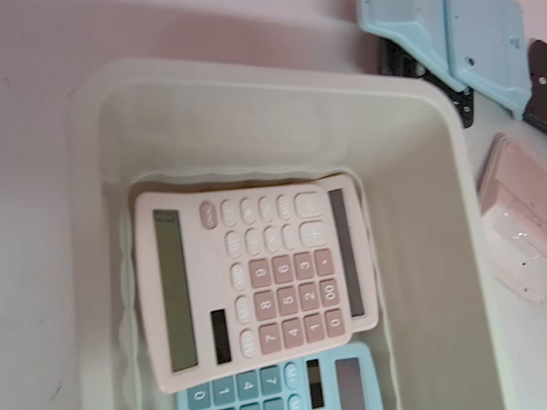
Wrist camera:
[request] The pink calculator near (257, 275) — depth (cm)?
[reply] 28.0
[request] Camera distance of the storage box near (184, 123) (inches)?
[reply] 8.7
